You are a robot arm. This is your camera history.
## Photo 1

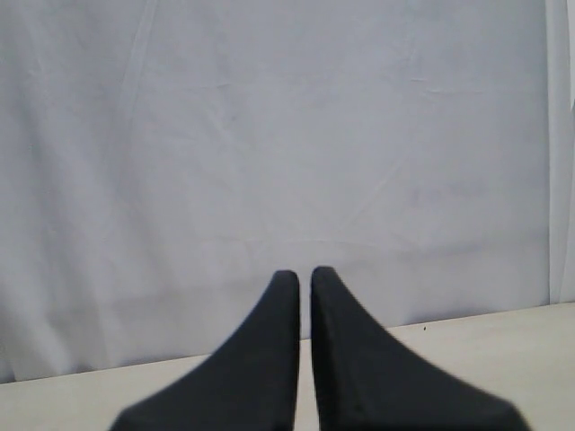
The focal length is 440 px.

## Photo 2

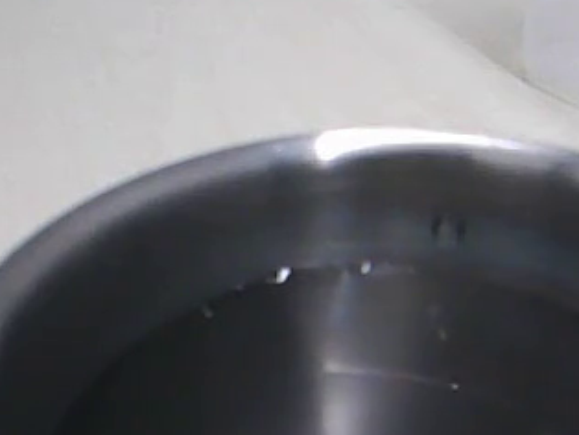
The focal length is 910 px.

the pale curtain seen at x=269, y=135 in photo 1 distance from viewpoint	0.693 m
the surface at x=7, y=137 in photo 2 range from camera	0.305 m
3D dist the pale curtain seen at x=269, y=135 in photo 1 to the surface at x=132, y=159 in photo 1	0.223 m
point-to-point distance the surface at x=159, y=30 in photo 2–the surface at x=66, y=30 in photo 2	0.038 m
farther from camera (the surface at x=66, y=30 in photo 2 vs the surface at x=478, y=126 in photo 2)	The surface at x=66, y=30 in photo 2
